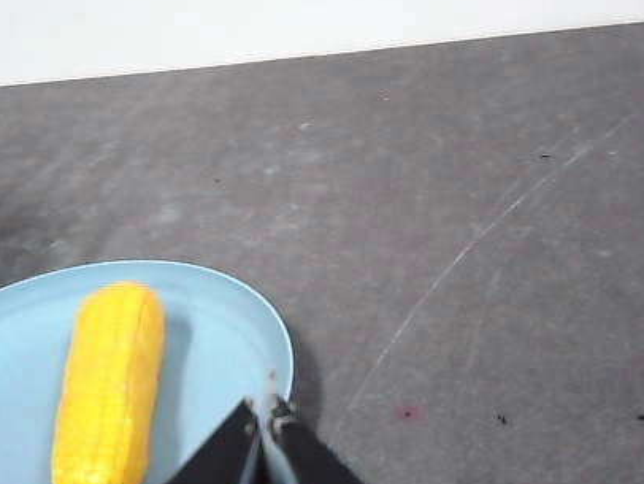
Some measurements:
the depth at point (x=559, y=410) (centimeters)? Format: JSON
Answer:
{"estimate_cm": 29.6}
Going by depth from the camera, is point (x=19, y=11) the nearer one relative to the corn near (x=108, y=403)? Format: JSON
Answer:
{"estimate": false}
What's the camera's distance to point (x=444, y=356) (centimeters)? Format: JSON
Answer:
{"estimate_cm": 33.0}
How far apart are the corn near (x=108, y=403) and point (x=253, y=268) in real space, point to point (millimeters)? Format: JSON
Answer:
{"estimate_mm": 159}
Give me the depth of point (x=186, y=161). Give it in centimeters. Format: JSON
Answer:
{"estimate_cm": 56.1}
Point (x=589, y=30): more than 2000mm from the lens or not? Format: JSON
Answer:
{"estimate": false}
